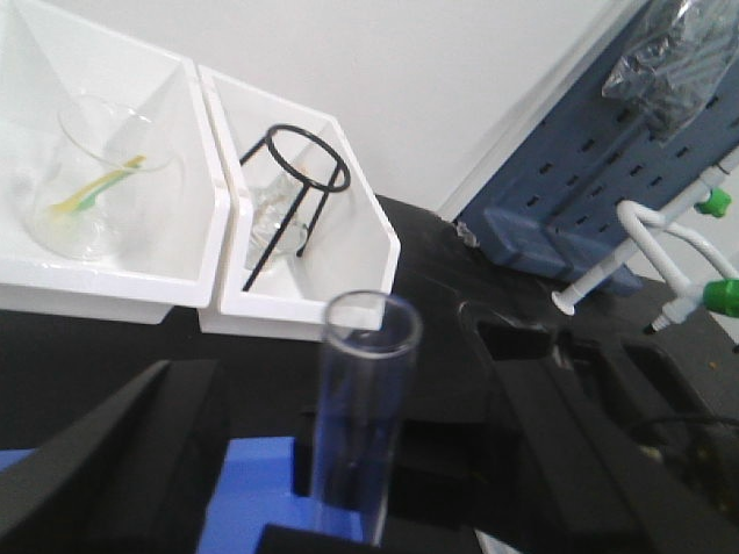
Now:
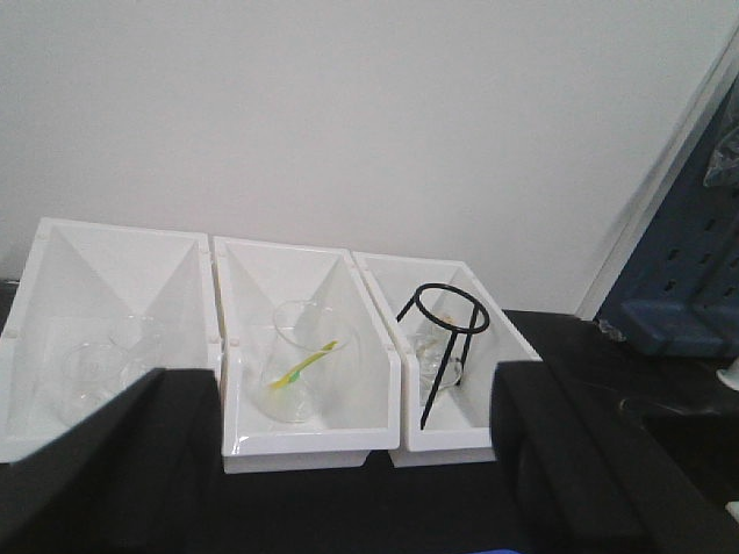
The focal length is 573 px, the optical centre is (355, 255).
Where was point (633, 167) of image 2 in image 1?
[537, 61]
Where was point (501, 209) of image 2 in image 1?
[390, 70]
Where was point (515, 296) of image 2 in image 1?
[382, 179]
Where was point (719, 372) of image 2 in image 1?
[554, 293]
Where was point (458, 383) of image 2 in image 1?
[299, 253]
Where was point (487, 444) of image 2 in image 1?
[315, 319]
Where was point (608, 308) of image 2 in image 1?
[470, 212]
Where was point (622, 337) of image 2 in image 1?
[476, 243]
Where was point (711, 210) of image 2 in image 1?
[594, 130]
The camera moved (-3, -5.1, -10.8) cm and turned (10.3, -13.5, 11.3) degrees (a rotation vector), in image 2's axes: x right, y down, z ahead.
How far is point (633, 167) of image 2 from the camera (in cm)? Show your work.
In image 1: (537, 61)
Lens distortion: small
Without the rotation = (537, 61) rotated by (-10.3, 13.5, -11.3) degrees = (650, 110)
Disparity in y = 110 - 167 = -57 px
Pixels from centre = 110 - 255 = -145 px
Depth = (focal length · move down - pixels from centre · move ahead) / disparity = (573 · (-5.1) - (-145) · (-10.8)) / (-57) = (-2922.3 - 1566) / (-57) = -4488.3 / (-57) = 78.7 cm
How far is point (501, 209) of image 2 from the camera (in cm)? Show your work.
In image 1: (390, 70)
Lens distortion: small
Without the rotation = (390, 70) rotated by (-10.3, 13.5, -11.3) degrees = (498, 157)
Disparity in y = 157 - 209 = -52 px
Pixels from centre = 157 - 255 = -98 px
Depth = (focal length · move down - pixels from centre · move ahead) / disparity = (573 · (-5.1) - (-98) · (-10.8)) / (-52) = (-2922.3 - 1058.4) / (-52) = -3980.7 / (-52) = 76.6 cm
